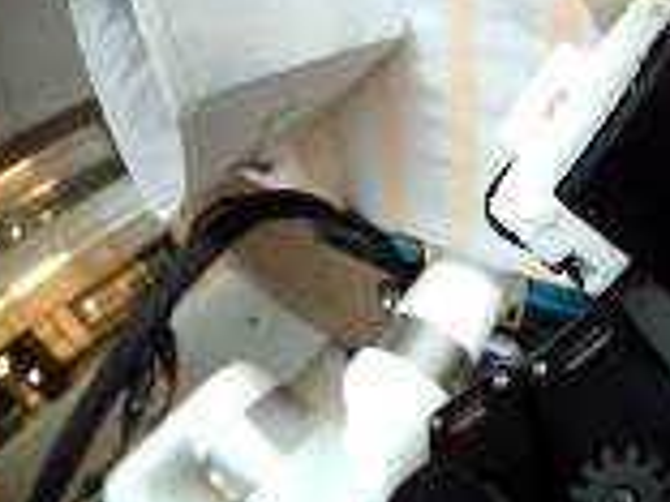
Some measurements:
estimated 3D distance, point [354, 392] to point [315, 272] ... 2358 mm
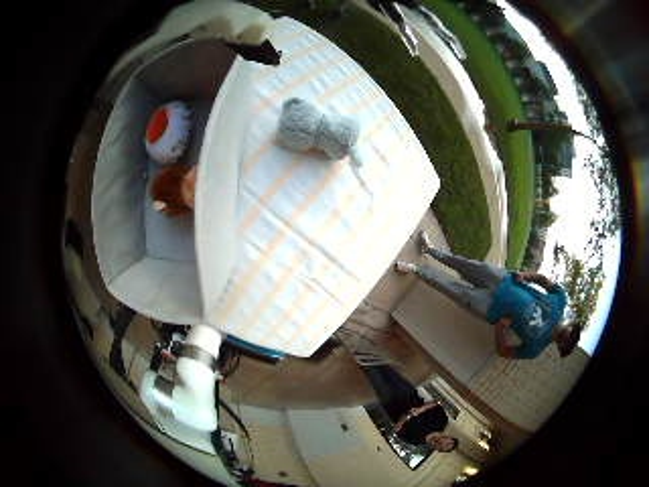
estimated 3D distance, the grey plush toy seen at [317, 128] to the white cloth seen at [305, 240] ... 208 mm
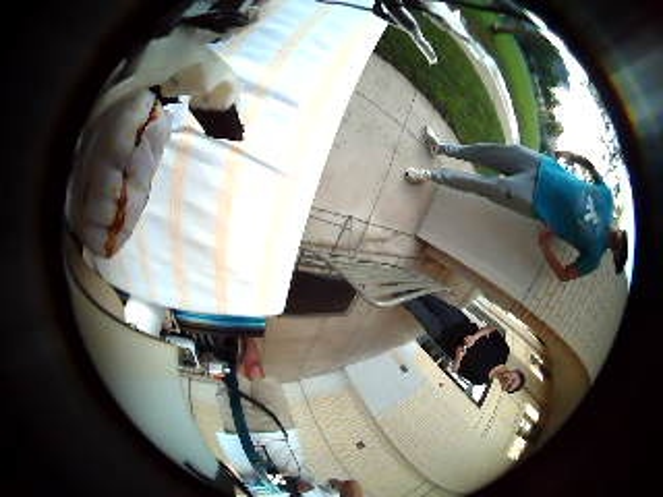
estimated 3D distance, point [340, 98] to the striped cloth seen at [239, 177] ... 151 mm
